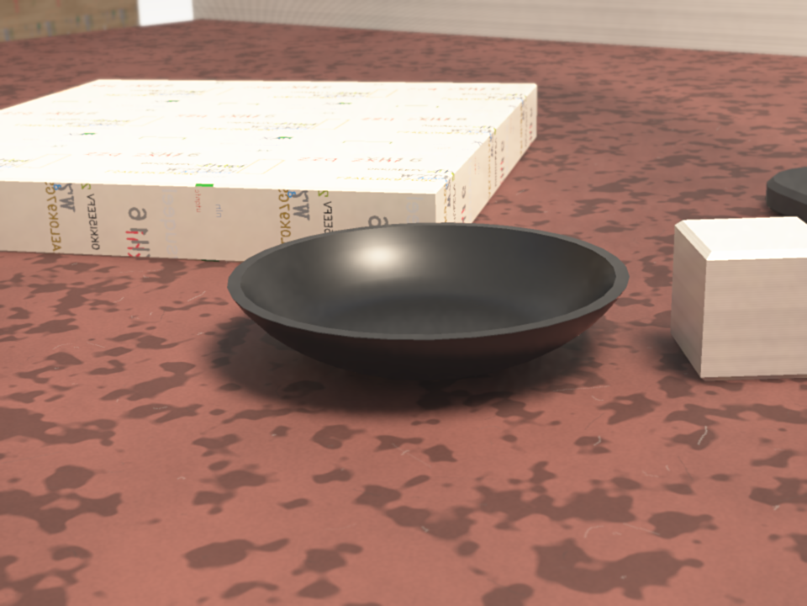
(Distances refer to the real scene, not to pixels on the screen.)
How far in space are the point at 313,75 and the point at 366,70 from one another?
36mm

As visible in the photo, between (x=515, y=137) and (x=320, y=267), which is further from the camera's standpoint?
(x=515, y=137)

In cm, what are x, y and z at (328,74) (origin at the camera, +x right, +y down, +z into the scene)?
(-4.6, -13.8, 75.6)

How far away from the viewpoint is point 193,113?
1.588 ft

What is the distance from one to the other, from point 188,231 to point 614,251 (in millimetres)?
126

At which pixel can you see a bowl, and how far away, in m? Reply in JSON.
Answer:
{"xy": [428, 296], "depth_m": 0.319}

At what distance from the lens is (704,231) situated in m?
0.277

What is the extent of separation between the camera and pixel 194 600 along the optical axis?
7.53 inches

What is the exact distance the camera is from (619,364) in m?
0.281

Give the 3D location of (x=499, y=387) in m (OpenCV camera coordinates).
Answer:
(0.021, 0.018, 0.270)

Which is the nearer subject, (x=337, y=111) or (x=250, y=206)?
(x=250, y=206)

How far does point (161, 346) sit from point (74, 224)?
93mm

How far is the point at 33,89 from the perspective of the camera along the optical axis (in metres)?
0.727

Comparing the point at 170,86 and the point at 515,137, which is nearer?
the point at 515,137

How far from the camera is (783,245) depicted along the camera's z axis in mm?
265

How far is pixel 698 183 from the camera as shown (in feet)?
1.485

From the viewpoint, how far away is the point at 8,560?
0.204 meters

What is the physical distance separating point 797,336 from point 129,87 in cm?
36.9
